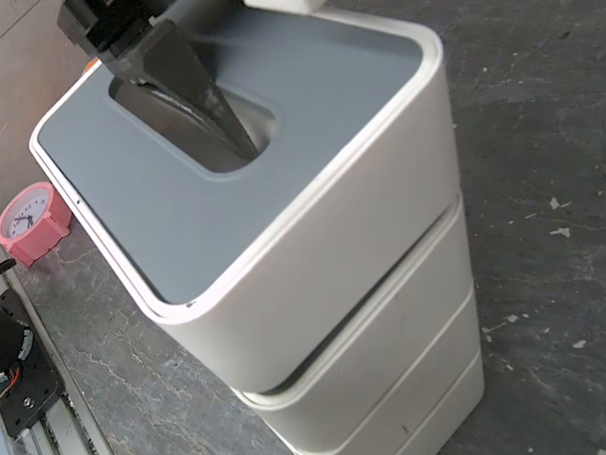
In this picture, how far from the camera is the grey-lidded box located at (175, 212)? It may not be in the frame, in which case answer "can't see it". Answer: 0.169m
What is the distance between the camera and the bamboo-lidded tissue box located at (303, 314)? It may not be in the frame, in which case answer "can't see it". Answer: can't see it
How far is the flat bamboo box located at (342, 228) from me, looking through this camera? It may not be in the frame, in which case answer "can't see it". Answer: can't see it
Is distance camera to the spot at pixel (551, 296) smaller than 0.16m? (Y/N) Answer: N
